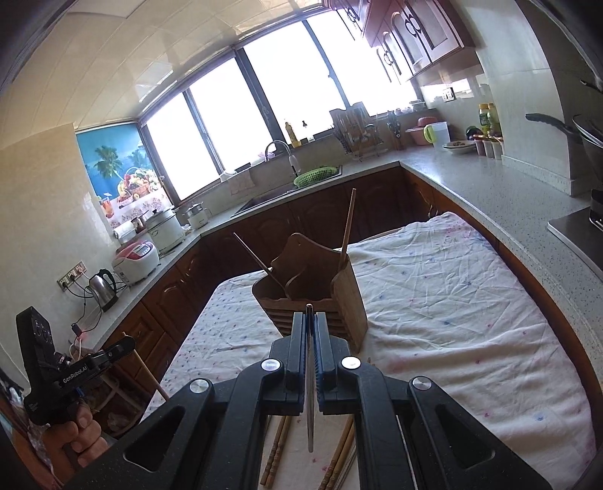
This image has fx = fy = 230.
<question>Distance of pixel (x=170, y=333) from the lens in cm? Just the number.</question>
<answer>107.3</answer>
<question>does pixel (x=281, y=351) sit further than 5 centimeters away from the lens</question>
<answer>Yes.</answer>
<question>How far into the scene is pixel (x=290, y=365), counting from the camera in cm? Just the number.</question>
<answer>7.8</answer>
